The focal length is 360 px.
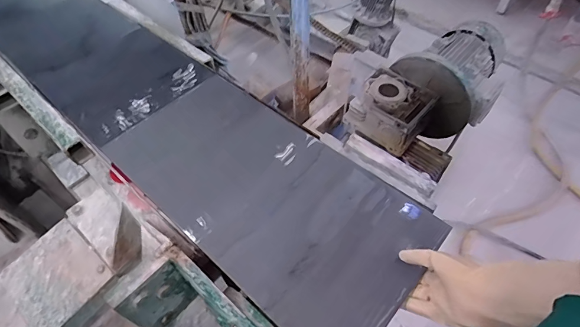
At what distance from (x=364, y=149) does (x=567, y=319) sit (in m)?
0.53

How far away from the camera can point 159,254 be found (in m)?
0.65

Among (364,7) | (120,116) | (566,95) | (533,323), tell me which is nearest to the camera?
(533,323)

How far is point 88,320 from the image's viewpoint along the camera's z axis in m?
0.98

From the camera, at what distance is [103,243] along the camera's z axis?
3.207 feet

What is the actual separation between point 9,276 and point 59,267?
0.14 metres

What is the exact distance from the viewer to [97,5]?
3.403 ft

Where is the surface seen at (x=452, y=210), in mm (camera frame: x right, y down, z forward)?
(800, 227, 1765)

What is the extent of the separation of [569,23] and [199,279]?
191.3 centimetres

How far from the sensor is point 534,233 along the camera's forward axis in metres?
1.38

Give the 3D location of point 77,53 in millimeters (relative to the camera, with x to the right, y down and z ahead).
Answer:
(-522, -272, 882)

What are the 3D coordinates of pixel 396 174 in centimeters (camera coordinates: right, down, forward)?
(21.3, 2.1, 71.8)

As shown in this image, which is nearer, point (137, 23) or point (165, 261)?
point (165, 261)

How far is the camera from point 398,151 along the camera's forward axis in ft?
2.34

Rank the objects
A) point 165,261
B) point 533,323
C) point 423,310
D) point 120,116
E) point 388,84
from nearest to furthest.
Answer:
point 533,323, point 423,310, point 165,261, point 388,84, point 120,116

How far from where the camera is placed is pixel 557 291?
0.38m

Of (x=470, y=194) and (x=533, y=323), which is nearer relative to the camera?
(x=533, y=323)

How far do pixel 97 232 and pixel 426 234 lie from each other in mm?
864

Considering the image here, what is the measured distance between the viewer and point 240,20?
2040 mm

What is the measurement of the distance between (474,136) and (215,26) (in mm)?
1560

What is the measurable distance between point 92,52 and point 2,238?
41.15 inches

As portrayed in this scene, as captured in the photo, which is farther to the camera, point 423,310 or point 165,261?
point 165,261

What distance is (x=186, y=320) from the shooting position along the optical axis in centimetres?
126.8
